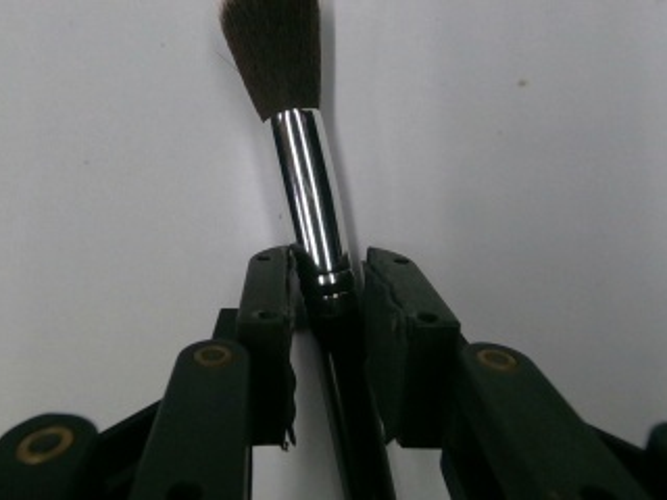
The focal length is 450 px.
Judging from the image, the shiny metal ferrule is about 39 mm long.
